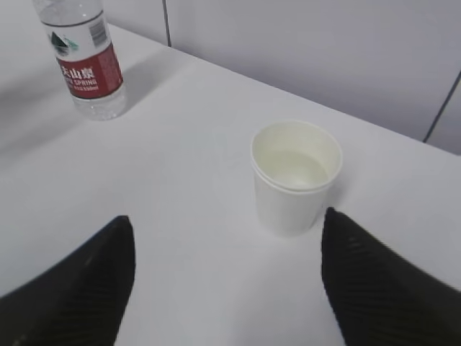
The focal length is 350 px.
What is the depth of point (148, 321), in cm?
28.0
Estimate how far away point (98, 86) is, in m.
0.414
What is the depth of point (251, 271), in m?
0.307
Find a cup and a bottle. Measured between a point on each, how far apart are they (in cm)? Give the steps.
Cup: at (297, 158), depth ≈ 32.5 cm
Bottle: at (74, 23), depth ≈ 35.8 cm
Gap in the image plane ≈ 25.7 cm
Depth gap = 35.8 − 32.5 = 3.3 cm
Distance = √(gap in the image plane² + depth gap²) = √(25.7² + 3.3²) = 25.9 cm
